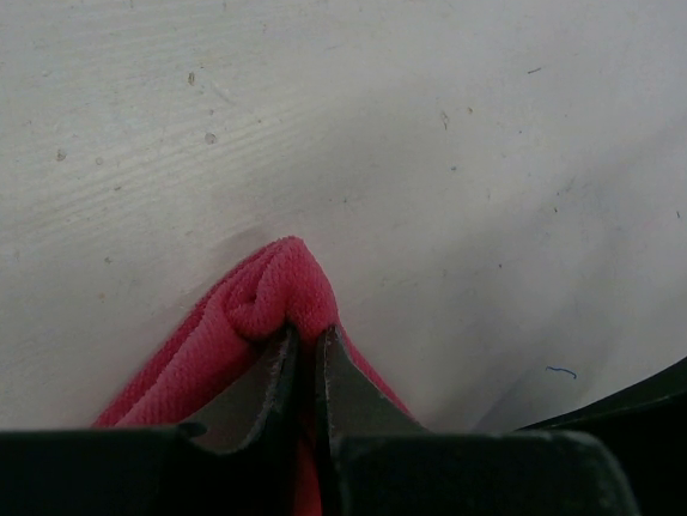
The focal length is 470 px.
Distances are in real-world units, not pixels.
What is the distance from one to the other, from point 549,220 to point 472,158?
56 millimetres

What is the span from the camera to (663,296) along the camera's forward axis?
0.895 ft

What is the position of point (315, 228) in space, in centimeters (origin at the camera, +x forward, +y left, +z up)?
(16.2, 1.0, 1.0)

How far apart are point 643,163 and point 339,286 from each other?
206 millimetres

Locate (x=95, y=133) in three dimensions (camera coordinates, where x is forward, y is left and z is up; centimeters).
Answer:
(12.9, 7.0, 3.5)

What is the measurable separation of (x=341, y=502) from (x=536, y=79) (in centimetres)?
23.1

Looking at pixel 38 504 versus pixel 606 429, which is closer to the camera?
pixel 38 504

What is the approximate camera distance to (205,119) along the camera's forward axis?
0.472 feet

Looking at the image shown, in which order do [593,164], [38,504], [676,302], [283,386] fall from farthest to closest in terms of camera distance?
[676,302] > [593,164] > [283,386] > [38,504]

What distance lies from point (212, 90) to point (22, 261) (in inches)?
2.88

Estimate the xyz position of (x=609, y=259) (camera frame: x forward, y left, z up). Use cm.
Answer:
(24.7, -14.1, -0.1)

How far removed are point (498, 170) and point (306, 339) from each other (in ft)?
0.406

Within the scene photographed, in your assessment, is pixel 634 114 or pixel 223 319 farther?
pixel 634 114

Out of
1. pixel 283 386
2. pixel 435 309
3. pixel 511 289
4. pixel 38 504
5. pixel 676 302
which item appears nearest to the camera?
pixel 38 504

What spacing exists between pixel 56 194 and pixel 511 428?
199mm

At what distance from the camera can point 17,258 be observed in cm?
12.0

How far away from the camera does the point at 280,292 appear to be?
13.4 cm

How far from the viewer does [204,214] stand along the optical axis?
144 millimetres

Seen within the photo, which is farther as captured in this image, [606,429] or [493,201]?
[493,201]

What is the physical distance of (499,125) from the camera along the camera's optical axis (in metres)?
0.207

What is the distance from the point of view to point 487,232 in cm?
20.3

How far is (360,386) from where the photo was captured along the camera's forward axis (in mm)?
94

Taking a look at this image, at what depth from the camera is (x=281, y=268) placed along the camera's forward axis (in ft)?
0.446
